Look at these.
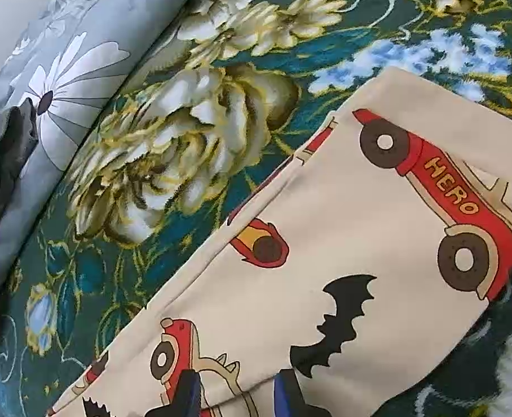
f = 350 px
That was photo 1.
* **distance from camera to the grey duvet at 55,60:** 15 inches
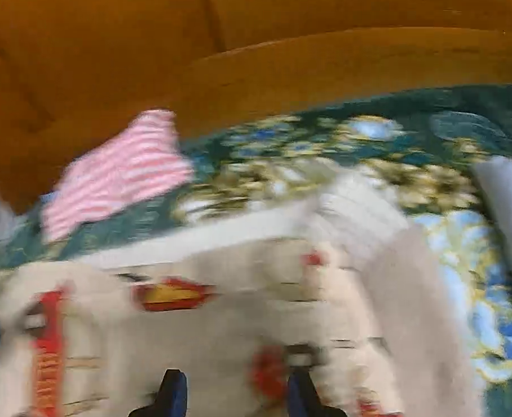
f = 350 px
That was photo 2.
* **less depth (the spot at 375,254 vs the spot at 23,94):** the spot at 375,254
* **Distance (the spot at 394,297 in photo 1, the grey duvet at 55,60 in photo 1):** 18 inches
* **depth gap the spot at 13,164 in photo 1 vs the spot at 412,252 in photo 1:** 7 inches
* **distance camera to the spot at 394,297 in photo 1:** 5 inches
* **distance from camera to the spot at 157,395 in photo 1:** 7 inches
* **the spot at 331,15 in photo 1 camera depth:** 10 inches
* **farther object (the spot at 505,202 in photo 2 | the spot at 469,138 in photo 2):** the spot at 469,138 in photo 2
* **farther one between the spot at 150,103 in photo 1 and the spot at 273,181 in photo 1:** the spot at 150,103 in photo 1
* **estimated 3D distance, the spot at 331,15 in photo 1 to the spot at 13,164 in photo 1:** 14 inches
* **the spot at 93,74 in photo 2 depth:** 17 inches
